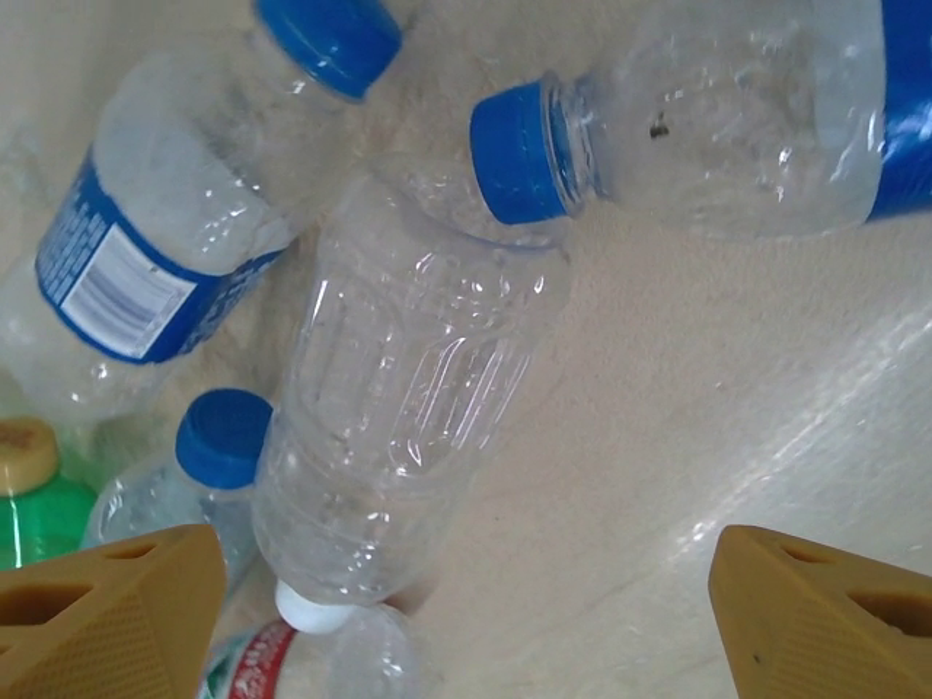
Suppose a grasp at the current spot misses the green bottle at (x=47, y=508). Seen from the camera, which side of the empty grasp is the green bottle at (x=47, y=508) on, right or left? left
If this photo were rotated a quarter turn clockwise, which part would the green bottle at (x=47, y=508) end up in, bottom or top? top
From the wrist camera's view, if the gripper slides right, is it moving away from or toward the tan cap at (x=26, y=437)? away from
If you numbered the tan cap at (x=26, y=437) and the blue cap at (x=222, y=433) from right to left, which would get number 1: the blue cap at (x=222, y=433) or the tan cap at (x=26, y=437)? the blue cap
